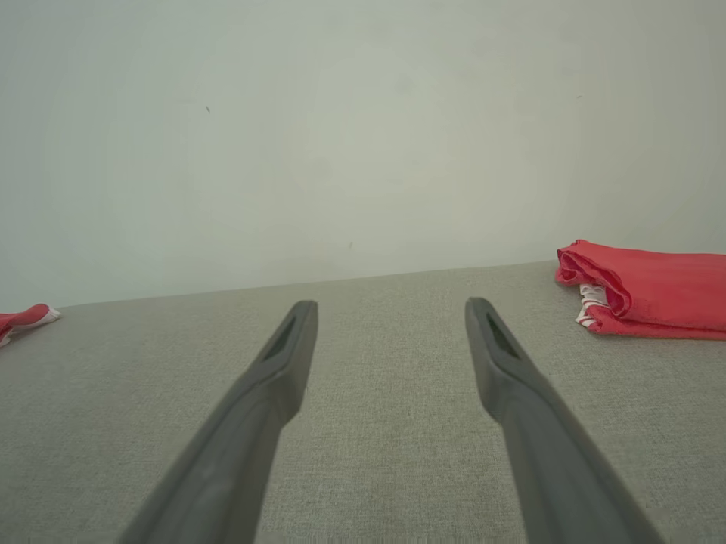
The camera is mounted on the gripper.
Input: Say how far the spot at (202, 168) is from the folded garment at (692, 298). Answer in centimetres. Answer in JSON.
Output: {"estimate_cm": 69.5}
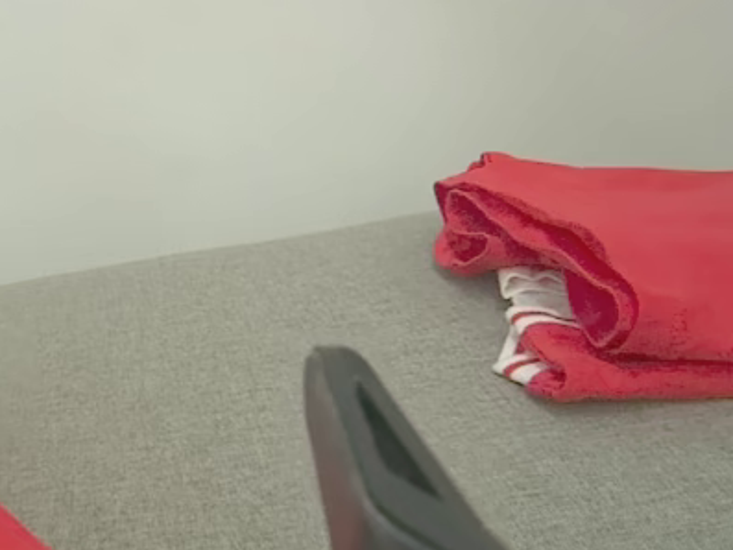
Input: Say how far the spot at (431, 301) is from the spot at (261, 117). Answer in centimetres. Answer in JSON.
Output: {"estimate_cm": 26.0}
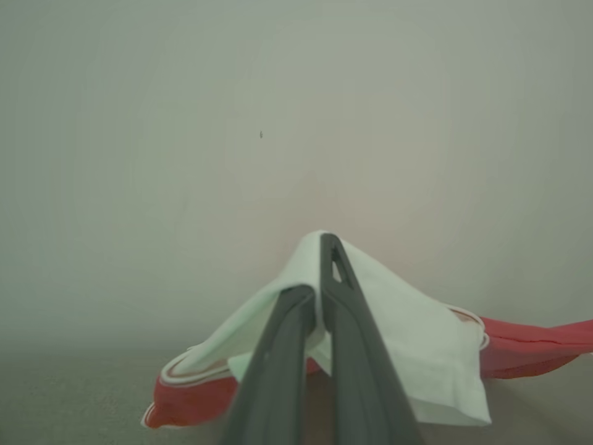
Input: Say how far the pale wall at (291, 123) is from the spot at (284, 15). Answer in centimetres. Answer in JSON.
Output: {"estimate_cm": 12.7}
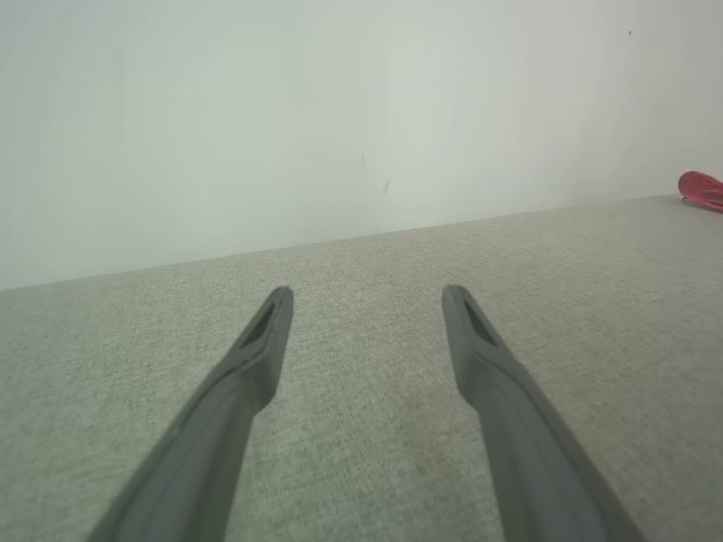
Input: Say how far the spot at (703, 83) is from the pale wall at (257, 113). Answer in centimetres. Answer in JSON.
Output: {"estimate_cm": 77.5}
